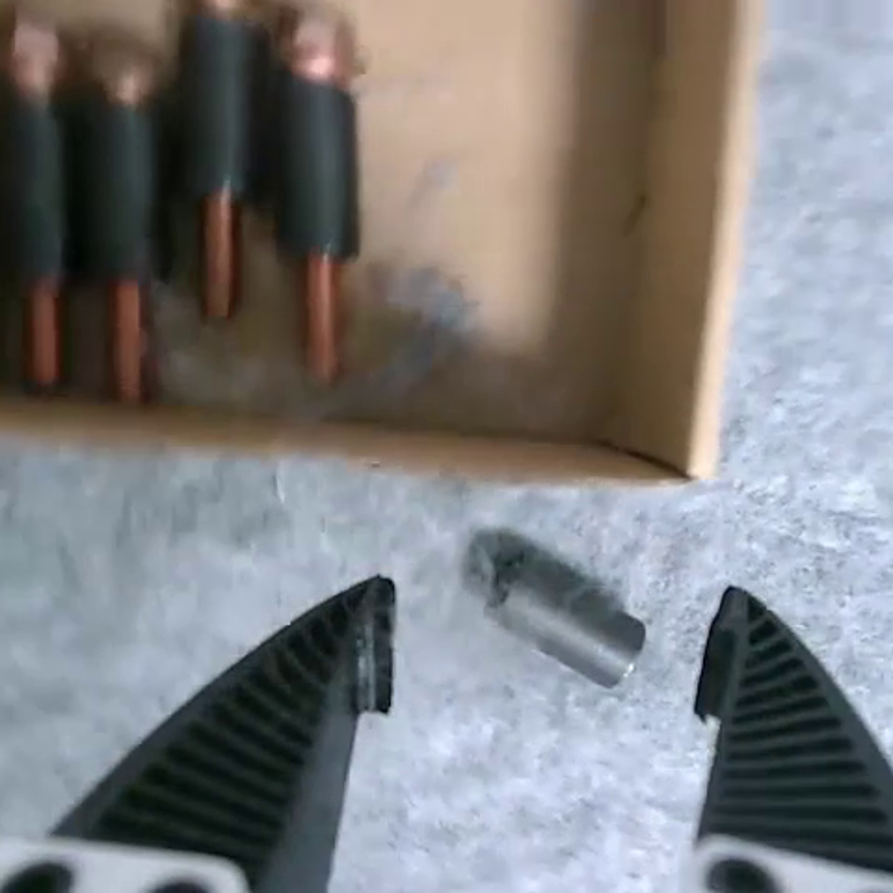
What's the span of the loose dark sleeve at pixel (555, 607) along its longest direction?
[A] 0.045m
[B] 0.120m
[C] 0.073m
[A] 0.045m
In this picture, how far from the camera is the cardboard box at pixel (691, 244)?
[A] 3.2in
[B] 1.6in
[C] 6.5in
[C] 6.5in
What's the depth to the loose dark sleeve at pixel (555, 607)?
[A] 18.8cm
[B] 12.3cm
[A] 18.8cm
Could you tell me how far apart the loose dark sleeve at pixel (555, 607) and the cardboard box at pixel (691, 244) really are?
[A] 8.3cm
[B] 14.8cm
[A] 8.3cm
